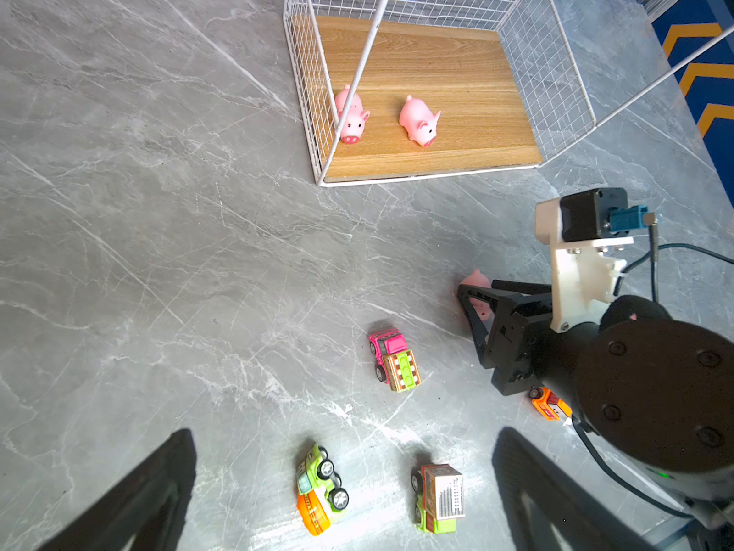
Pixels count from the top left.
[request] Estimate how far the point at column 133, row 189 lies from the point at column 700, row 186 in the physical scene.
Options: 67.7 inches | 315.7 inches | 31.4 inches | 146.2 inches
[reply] 31.4 inches
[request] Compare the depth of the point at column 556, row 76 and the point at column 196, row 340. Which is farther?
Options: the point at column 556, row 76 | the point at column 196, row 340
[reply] the point at column 556, row 76
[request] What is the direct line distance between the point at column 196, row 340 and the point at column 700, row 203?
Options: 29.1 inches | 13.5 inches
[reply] 29.1 inches
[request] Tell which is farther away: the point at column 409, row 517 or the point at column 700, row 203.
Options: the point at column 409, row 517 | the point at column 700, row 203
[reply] the point at column 700, row 203
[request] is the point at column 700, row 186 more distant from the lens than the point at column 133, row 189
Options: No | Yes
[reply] Yes
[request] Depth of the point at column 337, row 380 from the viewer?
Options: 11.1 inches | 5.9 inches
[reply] 11.1 inches
